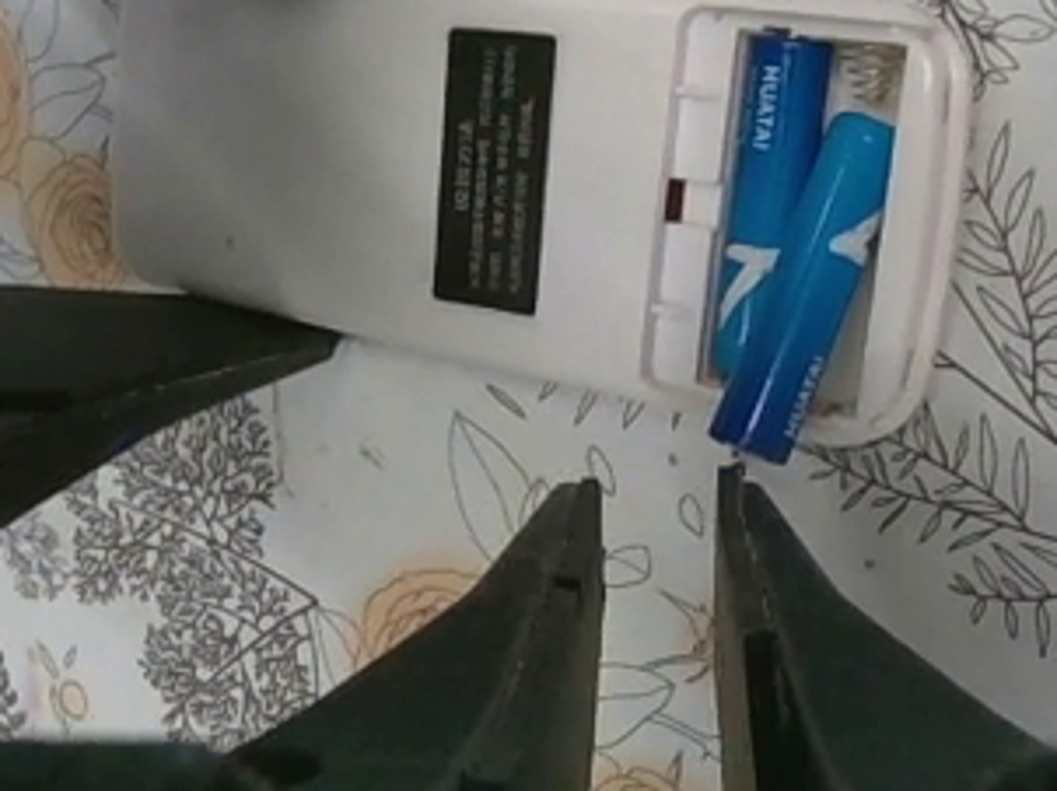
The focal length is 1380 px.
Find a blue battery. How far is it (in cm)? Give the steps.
Location: (845, 201)
Edges: (747, 453), (876, 120)
Size in the image = √((876 − 747)² + (453 − 120)²) = 357 px
True size ≈ 4.3 cm
Distance = focal length × true size ÷ size in the image = 1380 × 4.3 ÷ 357 = 16.6 cm
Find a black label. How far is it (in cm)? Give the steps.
Location: (502, 68)
Edges: (483, 307), (503, 34)
Size in the image = √((503 − 483)² + (307 − 34)²) = 274 px
True size ≈ 3.6 cm
Distance = focal length × true size ÷ size in the image = 1380 × 3.6 ÷ 274 = 18.1 cm
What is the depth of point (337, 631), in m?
0.229
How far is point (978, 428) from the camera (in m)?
0.176
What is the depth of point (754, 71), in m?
0.166
